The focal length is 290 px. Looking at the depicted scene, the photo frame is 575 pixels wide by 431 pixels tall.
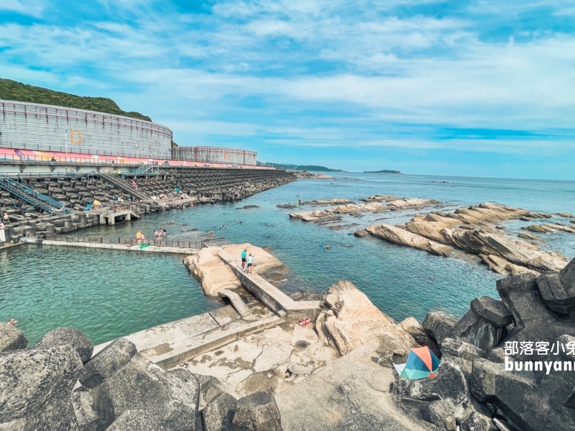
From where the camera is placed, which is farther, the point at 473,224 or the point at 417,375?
the point at 473,224

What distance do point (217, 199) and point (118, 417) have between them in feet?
198

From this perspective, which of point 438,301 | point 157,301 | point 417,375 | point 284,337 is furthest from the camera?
point 438,301

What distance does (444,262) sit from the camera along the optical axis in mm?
28291

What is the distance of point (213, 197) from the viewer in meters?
64.5

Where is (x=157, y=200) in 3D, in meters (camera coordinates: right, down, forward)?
(-22.95, -2.72, 51.54)

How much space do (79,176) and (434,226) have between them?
177ft

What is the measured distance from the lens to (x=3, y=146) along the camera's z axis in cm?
5858

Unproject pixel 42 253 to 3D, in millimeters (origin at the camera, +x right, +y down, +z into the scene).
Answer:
(-20070, 3099, 24247)

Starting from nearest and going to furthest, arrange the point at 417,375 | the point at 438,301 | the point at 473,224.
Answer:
1. the point at 417,375
2. the point at 438,301
3. the point at 473,224

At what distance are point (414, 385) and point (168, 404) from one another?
221 inches

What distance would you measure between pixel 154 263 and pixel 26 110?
2485 inches

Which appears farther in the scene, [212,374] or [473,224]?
[473,224]

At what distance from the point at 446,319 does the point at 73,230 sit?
120 ft

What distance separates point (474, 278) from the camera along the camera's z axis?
2449 centimetres

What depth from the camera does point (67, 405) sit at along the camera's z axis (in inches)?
215

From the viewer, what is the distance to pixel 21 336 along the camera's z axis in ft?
23.1

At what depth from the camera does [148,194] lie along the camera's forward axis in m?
53.8

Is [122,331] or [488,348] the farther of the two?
[122,331]

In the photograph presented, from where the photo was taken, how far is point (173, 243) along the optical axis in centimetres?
2694

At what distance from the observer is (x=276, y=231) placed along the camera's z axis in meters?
39.3

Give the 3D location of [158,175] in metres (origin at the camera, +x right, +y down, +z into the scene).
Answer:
(-28.85, -9.09, 64.90)

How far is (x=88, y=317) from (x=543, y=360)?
18207mm
